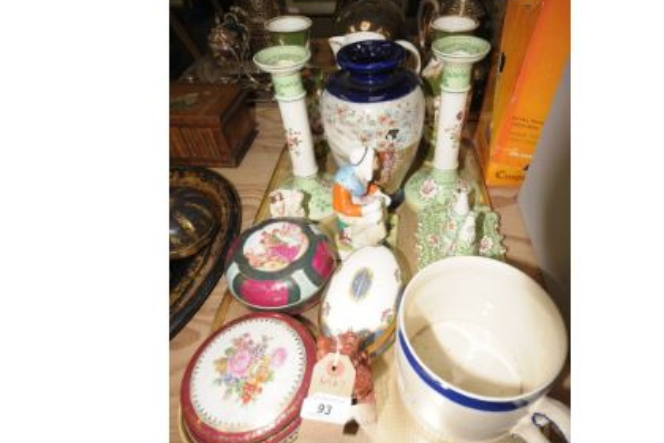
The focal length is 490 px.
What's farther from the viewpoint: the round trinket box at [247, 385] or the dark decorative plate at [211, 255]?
dark decorative plate
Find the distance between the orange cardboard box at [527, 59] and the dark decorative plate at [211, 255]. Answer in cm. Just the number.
44
